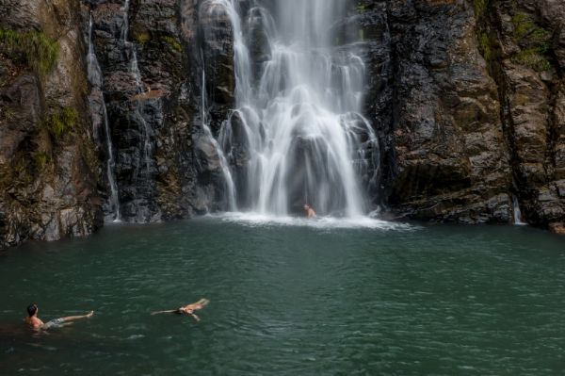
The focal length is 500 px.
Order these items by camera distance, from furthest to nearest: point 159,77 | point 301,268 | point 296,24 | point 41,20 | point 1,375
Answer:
point 296,24 > point 159,77 > point 41,20 > point 301,268 > point 1,375

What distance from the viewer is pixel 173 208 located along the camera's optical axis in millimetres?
23703

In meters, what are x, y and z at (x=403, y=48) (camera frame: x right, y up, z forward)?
(6.29, 7.24, 26.06)

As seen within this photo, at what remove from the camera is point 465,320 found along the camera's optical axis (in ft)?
39.6

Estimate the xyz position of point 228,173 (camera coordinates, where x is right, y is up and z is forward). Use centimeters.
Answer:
(-276, 72, 2555)

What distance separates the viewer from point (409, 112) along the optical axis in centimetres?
2456

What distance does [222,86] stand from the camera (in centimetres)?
2636

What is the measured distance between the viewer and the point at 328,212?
24906mm

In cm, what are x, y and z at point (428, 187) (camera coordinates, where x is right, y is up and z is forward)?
(695, 4, 2381)

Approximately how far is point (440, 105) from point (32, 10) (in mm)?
18302

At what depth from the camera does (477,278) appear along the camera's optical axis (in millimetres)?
15250

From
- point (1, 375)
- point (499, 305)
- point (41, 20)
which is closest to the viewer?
point (1, 375)

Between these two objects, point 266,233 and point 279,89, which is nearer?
point 266,233

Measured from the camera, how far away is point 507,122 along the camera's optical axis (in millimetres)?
24141

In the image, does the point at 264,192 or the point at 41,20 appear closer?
the point at 41,20

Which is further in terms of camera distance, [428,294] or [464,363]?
[428,294]

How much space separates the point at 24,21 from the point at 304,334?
16.3 meters

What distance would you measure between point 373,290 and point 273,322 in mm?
3614

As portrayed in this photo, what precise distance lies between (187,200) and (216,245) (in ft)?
20.6

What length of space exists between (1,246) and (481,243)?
1756 cm

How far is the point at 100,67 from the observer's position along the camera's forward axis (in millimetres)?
24047

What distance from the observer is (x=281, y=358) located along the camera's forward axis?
10078 millimetres

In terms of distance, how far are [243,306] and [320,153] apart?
13.7 m
